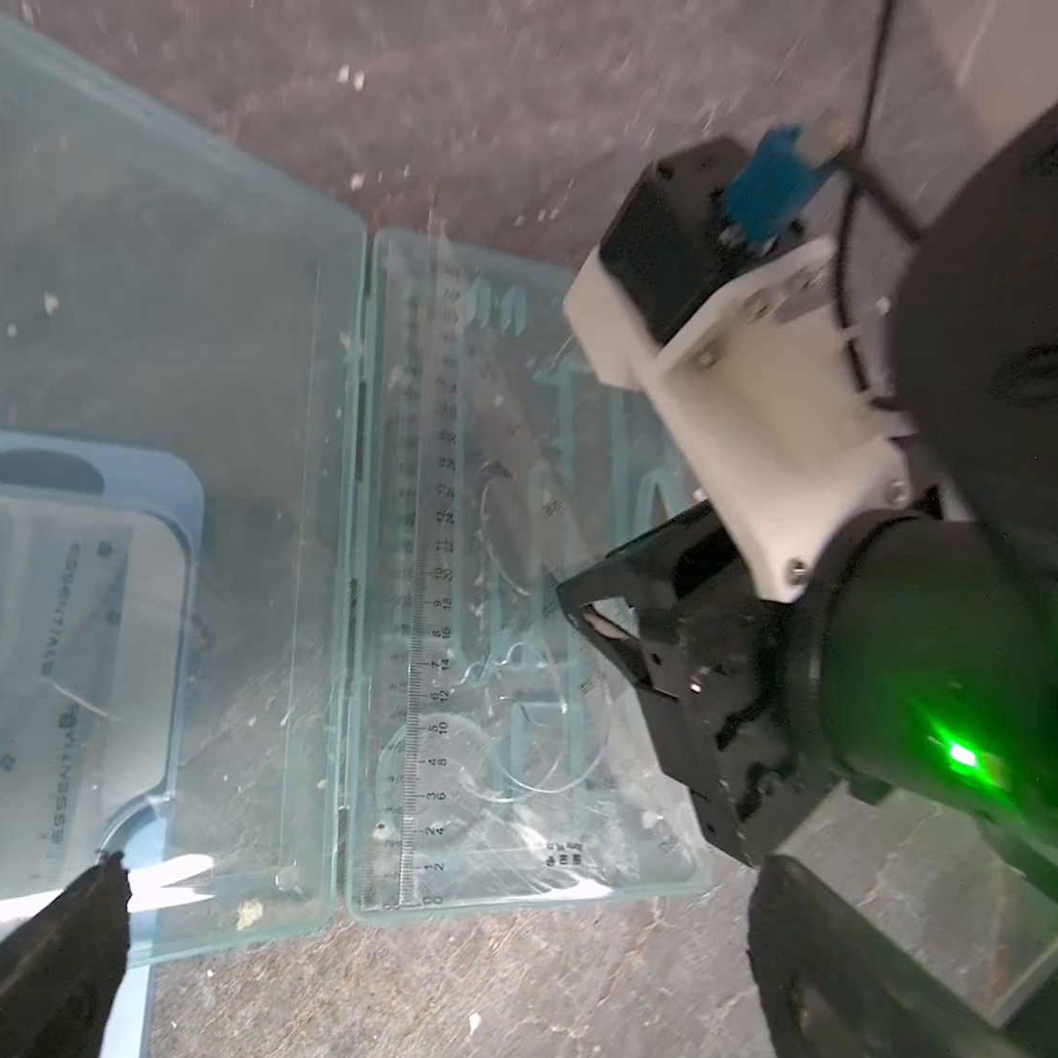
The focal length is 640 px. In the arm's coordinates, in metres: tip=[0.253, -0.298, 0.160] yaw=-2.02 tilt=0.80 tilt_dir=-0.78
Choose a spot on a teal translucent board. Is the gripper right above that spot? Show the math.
Teal translucent board: at (92, 646)
Where the gripper would land: (315, 810)
Gap right in the image: about -0.074 m
Gap up in the image: about 0.049 m
Image right, in the arm's axes = (cos(yaw), sin(yaw)) = (cos(-2.02), sin(-2.02)) = (-0.434, -0.901)
Image up, in the arm's axes = (-sin(yaw), cos(yaw)) = (0.901, -0.434)
Move = gap right * image right + gap up * image up = -0.074 * (-0.434, -0.901) + 0.049 * (0.901, -0.434) = (0.076, 0.045) m
New position = tip + move = (0.253, -0.298) + (0.076, 0.045) = (0.329, -0.253) m
Length of the move = sqrt(0.076^2 + 0.045^2) = 0.088 m
Lined up (within 0.02 m)? 0.088 >= 0.02, so no
